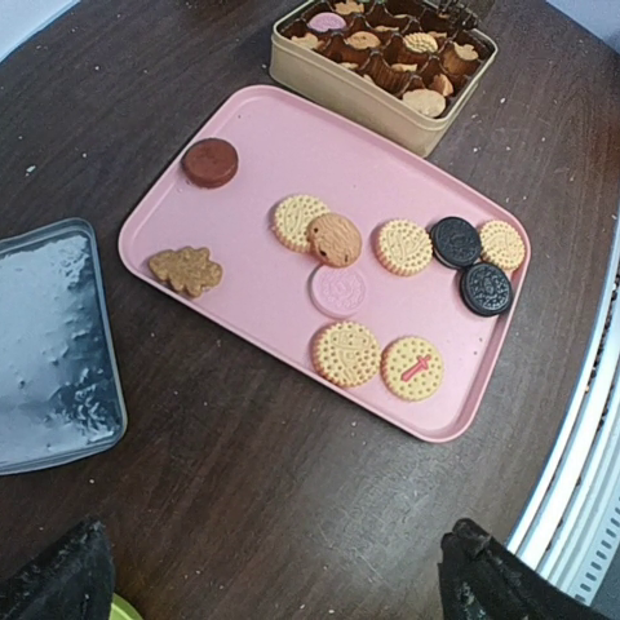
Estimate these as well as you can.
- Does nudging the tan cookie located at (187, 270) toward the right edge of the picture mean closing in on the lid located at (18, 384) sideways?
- No
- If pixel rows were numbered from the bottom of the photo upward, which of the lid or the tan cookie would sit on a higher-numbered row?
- The tan cookie
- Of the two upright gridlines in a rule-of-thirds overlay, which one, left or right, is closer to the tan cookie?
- Left
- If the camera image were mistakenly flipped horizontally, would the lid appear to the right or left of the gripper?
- Right
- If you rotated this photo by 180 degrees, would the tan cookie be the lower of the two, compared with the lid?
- Yes
